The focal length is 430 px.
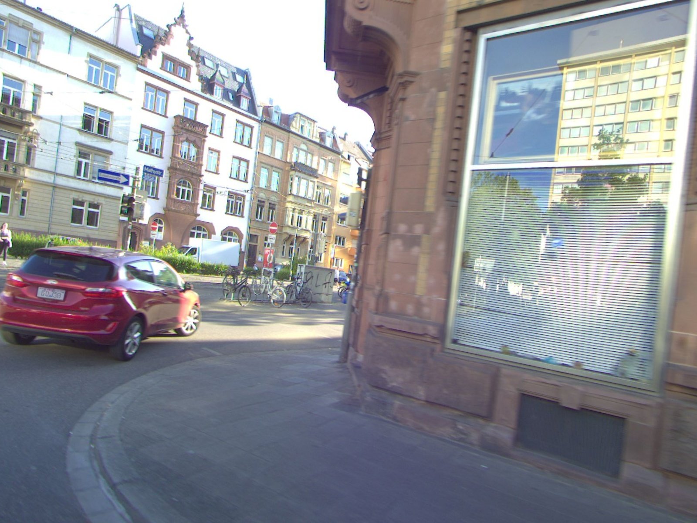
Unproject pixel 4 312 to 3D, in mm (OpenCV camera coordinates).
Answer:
(-4138, 592, 5078)

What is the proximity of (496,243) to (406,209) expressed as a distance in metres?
0.97

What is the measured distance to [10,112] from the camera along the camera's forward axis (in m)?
31.4

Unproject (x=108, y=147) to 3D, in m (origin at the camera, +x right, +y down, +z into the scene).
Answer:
(-21.01, -9.60, 37.50)

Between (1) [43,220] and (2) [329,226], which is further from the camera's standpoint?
(2) [329,226]

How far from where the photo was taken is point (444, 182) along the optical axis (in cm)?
437

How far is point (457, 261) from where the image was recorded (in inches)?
168

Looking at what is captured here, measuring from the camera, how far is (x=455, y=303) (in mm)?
4261

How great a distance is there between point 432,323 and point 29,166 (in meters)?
39.6

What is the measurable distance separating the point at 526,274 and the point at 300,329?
322 inches

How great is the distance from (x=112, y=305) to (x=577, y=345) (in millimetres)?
5268

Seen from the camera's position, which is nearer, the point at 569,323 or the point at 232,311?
the point at 569,323

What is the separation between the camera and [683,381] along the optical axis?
3149 millimetres

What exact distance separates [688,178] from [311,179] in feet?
173

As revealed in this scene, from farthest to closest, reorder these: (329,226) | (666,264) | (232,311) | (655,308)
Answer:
(329,226) → (232,311) → (655,308) → (666,264)

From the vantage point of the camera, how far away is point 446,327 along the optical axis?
426 centimetres

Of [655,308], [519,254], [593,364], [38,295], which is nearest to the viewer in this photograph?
[655,308]

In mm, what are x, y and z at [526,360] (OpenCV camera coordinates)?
(1615, 864, 3905)

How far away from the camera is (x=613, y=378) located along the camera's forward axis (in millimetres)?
3557

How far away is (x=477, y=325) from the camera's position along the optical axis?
182 inches

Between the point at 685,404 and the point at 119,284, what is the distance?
19.8 ft

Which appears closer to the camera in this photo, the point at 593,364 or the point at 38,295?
the point at 593,364

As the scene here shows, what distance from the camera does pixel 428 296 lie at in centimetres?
437
